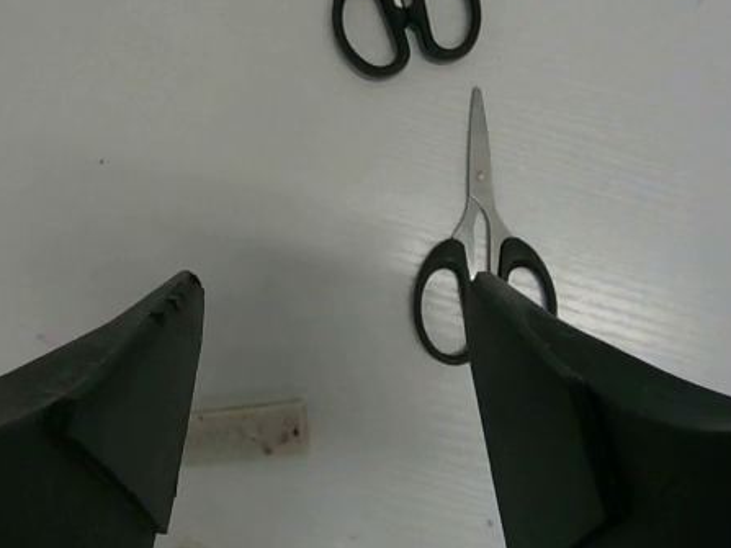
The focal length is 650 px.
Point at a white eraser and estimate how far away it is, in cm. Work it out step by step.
Position in the image: (244, 429)
Opposite edges: (243, 406), (248, 460)
Apparent size = sqrt((248 - 243)**2 + (460 - 406)**2) = 54 px
Physical size ~ 2.1 cm
Distance from the camera = focal length * physical size / apparent size = 650 * 2.1 / 54 = 25.3 cm
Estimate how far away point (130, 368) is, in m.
0.097
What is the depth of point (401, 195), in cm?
27.4
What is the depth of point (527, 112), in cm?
27.7
